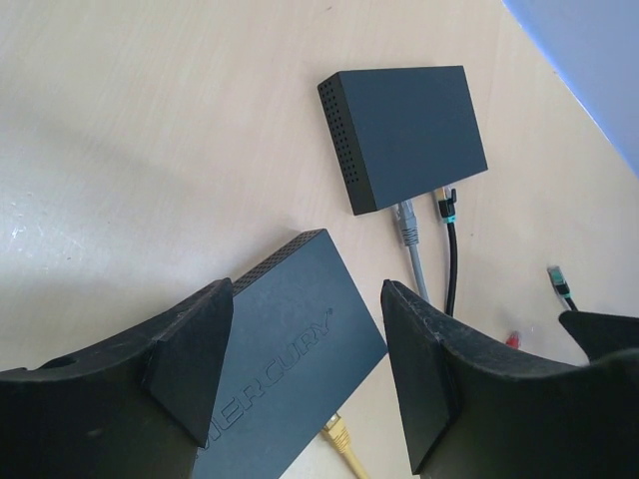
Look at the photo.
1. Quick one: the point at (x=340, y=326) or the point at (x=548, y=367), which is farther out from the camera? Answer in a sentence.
In terms of distance to the camera, between the point at (x=548, y=367) and the point at (x=340, y=326) the larger belongs to the point at (x=340, y=326).
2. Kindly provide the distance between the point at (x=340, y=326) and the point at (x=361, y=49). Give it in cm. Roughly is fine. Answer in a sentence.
Measured in 3D, the distance from the point at (x=340, y=326) to the point at (x=361, y=49) is 23 cm.
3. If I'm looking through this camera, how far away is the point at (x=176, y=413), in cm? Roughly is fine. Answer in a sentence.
The depth of the point at (x=176, y=413) is 9 cm.
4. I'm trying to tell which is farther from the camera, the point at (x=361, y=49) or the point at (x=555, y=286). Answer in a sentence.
When the point at (x=361, y=49) and the point at (x=555, y=286) are compared by camera distance, the farther is the point at (x=555, y=286).
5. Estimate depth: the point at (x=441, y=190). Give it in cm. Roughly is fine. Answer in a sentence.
From the viewpoint of this photo, the point at (x=441, y=190) is 34 cm away.
